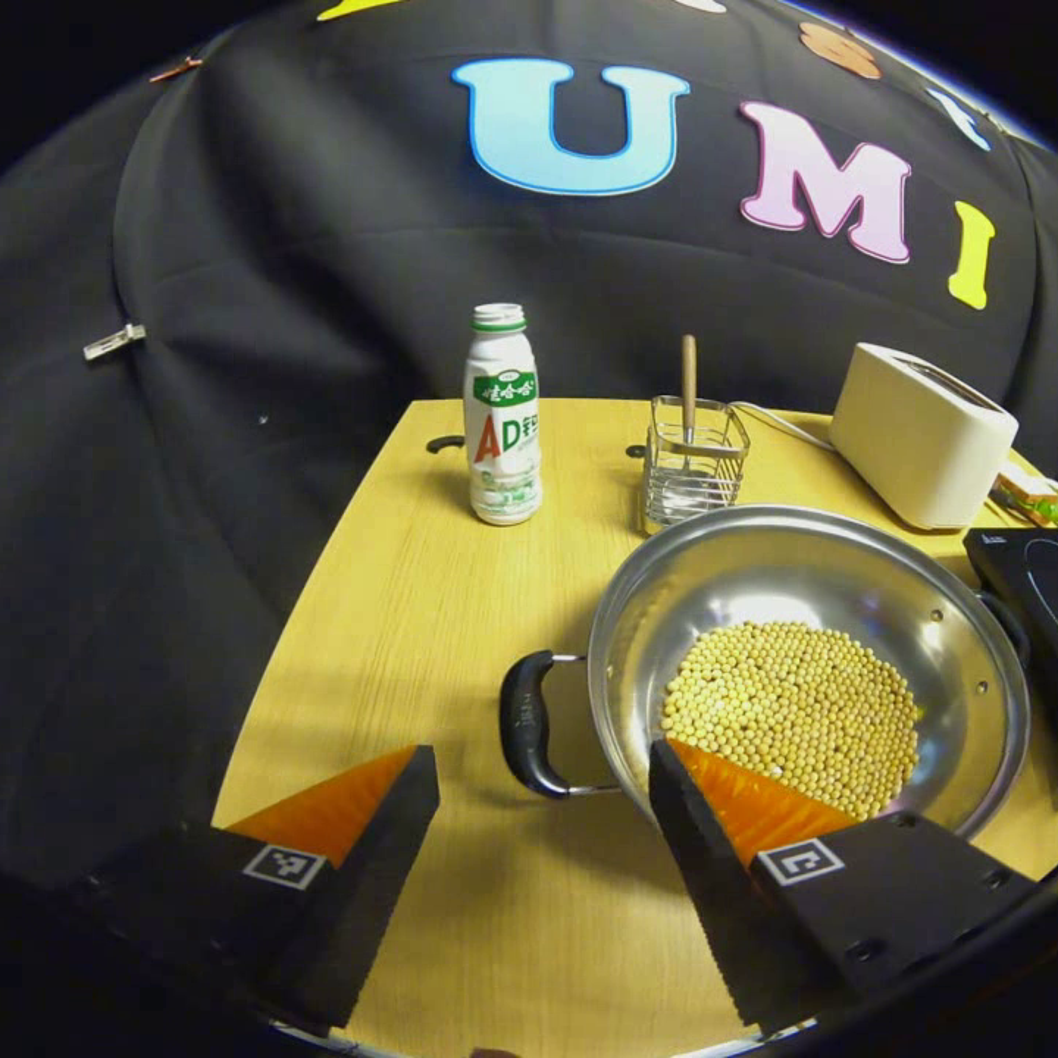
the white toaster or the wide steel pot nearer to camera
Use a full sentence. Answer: Of the wide steel pot and the white toaster, the one nearer the lens is the wide steel pot.
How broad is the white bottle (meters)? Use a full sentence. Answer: To grasp the white bottle, the gripper must open about 0.054 m.
